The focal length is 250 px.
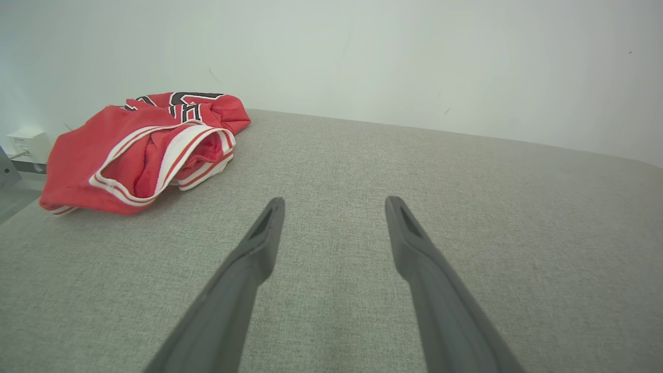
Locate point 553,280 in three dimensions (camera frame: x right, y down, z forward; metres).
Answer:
(0.193, 0.072, 0.211)

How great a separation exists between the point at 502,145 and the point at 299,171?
14.62 inches

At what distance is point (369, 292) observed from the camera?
0.191 m

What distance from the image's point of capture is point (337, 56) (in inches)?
22.14

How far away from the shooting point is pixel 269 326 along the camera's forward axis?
0.170 m

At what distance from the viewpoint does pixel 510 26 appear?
0.516 m

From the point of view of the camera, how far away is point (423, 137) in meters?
0.418

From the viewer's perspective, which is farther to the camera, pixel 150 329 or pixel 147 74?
pixel 147 74

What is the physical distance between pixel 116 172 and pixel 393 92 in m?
0.565

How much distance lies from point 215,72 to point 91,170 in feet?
1.549

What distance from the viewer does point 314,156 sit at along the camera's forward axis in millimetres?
322

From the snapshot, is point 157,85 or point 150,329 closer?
point 150,329

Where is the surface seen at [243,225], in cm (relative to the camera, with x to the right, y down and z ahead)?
(-8.0, 2.5, 22.4)

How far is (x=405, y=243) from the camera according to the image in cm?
8.3

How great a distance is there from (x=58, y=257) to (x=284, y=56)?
541mm

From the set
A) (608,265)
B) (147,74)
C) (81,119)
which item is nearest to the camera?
(608,265)

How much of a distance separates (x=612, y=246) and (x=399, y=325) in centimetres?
25.5

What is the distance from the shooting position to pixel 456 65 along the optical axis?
1.850 feet

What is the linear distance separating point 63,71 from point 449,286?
3.128 feet

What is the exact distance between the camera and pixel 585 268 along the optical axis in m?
0.222

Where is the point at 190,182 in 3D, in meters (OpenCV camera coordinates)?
(-0.142, -0.016, 0.248)

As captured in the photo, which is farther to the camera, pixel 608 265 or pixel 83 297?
pixel 608 265

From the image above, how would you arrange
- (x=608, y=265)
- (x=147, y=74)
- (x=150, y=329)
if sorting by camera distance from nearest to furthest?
(x=150, y=329) < (x=608, y=265) < (x=147, y=74)
